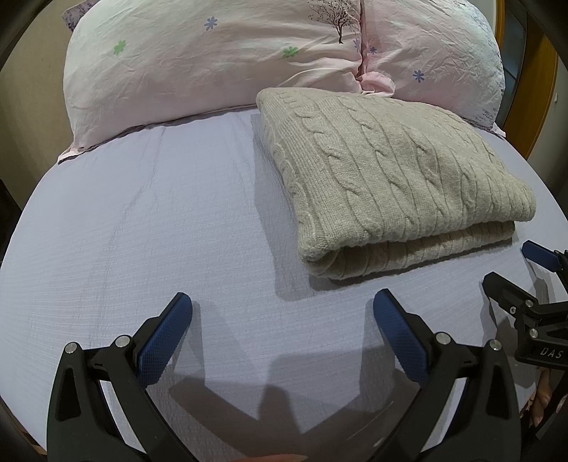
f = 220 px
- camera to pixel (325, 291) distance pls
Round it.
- About 0.11 meters.
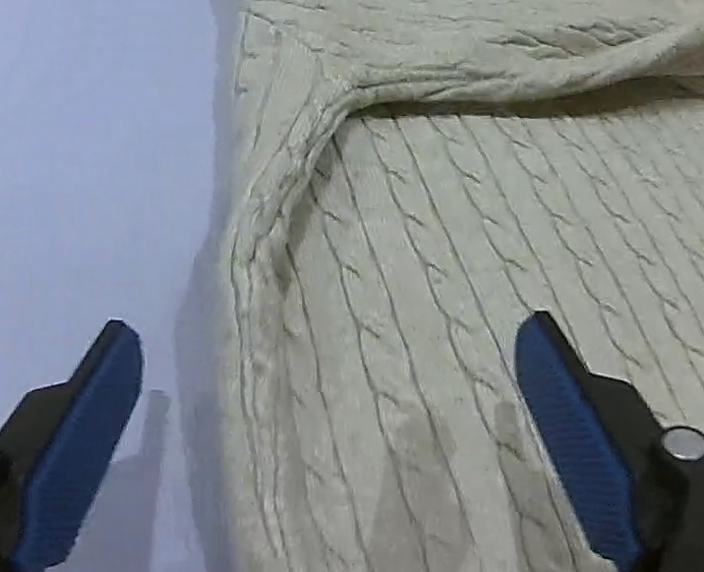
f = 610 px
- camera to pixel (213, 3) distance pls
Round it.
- About 0.22 meters.
